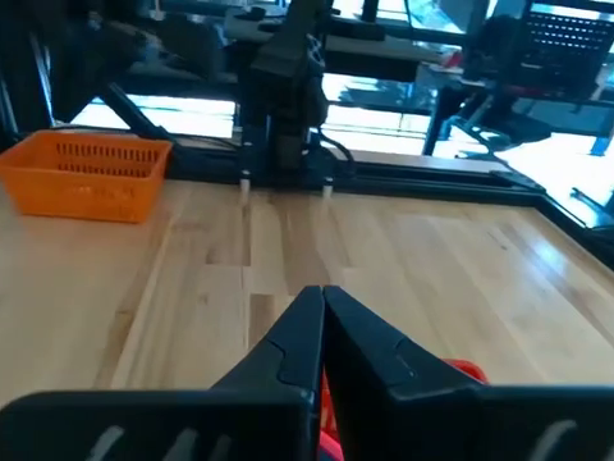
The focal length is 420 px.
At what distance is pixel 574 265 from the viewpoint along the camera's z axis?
475 millimetres

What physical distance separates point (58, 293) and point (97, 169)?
208 millimetres

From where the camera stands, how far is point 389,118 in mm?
3129

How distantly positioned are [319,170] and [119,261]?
0.276 meters

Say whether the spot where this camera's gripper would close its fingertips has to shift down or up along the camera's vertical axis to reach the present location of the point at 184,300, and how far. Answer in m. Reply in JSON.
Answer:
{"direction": "down", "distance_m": 0.038}

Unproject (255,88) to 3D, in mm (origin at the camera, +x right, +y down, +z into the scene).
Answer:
(-63, -169, 494)

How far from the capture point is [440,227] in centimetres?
51.1

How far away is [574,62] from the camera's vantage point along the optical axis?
2.002m

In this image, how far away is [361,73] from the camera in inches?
34.40

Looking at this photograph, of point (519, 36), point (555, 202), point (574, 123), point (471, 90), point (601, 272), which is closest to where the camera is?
point (601, 272)

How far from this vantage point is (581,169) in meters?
3.403

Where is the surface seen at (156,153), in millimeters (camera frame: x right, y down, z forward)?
(-177, -91, 478)

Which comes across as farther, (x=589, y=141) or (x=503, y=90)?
(x=589, y=141)

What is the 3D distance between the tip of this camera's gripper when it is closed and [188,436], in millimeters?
76

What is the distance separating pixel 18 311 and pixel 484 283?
0.408 meters

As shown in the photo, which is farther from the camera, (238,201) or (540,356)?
(238,201)

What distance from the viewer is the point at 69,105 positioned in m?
0.303

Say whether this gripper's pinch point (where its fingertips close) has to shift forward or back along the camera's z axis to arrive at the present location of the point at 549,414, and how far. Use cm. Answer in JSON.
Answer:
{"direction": "back", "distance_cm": 7.3}

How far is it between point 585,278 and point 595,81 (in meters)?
2.096

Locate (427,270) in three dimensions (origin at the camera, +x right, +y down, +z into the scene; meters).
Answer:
(0.121, 0.041, 0.425)

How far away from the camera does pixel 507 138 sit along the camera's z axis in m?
2.931

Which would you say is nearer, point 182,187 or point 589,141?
point 182,187

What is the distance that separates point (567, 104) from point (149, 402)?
102.37 inches

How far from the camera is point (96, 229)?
40.1cm

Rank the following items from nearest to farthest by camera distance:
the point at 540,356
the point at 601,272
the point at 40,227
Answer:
the point at 540,356, the point at 40,227, the point at 601,272

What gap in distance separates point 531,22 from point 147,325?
2200 mm

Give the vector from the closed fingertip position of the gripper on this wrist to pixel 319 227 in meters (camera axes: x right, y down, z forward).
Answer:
(0.008, -0.022, 0.360)
